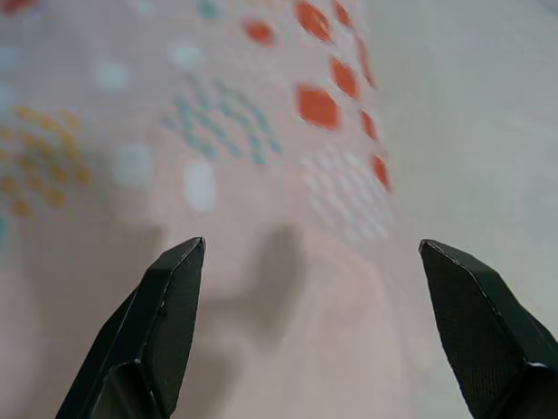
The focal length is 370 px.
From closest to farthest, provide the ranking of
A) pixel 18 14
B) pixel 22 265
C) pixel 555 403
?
pixel 555 403 < pixel 22 265 < pixel 18 14

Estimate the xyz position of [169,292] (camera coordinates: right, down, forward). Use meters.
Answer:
(-0.025, 0.019, 0.083)

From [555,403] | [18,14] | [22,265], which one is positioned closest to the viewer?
[555,403]

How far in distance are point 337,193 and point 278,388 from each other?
0.365ft

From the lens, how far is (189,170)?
0.603 feet

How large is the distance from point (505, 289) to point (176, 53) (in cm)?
19.7

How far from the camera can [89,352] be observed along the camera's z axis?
7.0 centimetres

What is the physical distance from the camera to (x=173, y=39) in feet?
0.692

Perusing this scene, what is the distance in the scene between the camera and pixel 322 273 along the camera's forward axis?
7.70 inches

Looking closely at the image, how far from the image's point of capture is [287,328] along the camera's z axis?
17.9 centimetres

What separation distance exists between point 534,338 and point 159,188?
15.4cm

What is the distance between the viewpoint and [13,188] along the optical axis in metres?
0.166

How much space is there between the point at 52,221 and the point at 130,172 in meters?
0.039

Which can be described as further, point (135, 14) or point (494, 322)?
point (135, 14)

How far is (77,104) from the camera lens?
186mm

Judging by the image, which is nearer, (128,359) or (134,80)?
(128,359)

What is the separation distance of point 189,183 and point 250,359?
88mm

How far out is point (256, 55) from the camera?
225mm

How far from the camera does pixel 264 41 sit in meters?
0.232

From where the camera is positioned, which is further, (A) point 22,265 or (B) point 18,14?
(B) point 18,14

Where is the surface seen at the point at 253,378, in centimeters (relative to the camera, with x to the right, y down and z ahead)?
(-1.1, 7.6, 16.8)

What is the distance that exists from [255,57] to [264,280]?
135mm

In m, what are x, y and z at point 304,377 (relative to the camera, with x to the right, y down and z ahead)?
(0.012, 0.080, 0.177)
